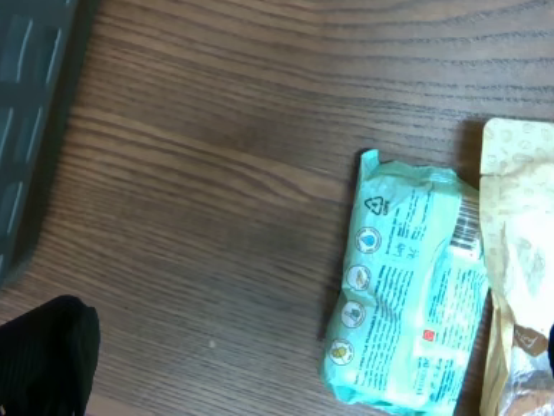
fingertip plane to the teal packet (centimeters) = 9.9
TCP lateral offset to the teal packet (centimeters) = 4.4 to the right
